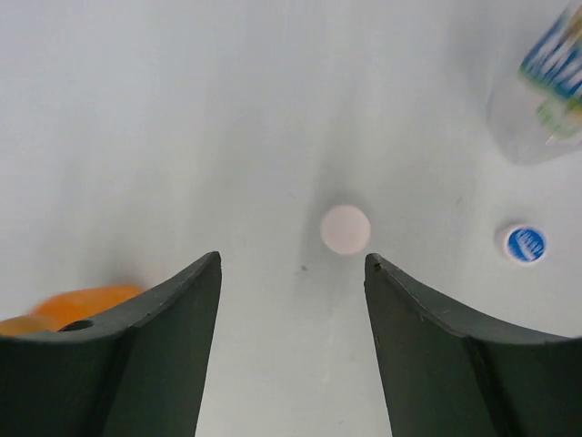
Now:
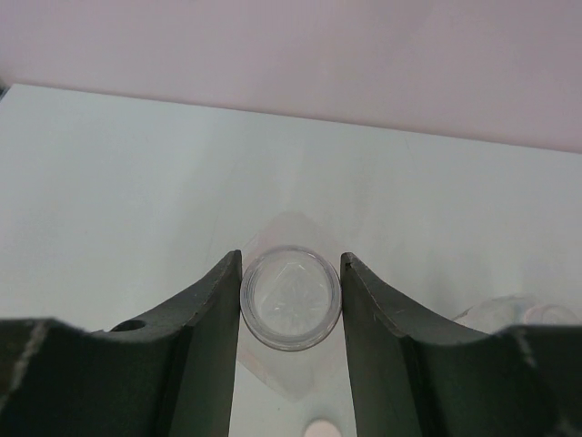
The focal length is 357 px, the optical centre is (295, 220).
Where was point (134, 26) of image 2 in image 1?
out of view
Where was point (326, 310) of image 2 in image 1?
moved
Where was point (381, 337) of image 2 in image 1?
on the gripper
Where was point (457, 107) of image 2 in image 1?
out of view
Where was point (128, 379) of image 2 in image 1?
on the gripper
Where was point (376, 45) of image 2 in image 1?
out of view
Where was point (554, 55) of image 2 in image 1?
out of view
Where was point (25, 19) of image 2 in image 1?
out of view
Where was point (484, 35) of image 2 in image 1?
out of view
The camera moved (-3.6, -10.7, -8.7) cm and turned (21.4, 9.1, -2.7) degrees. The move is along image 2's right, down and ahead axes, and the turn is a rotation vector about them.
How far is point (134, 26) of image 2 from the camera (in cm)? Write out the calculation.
Same point in image 1: out of view, so can't triangulate
Estimated depth ≈ 46.7 cm
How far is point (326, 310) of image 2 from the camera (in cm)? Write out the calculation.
Same point in image 1: it moved, so can't triangulate
Estimated depth ≈ 14.6 cm
